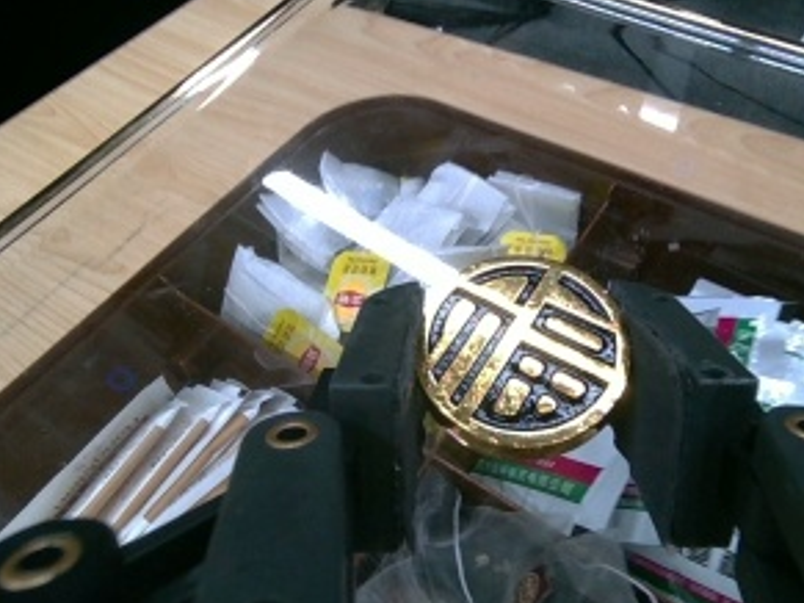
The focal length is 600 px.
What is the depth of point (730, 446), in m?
0.072
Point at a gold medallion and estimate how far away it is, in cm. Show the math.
Position in the image: (523, 374)
Endpoints: (523, 258), (523, 455)
Size in pixels = 455 - 258 = 197 px
True size: about 3.1 cm
Distance from the camera = focal length * true size / size in pixels = 600 * 3.1 / 197 = 9.4 cm
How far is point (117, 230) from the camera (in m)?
0.319
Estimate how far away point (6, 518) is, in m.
0.190
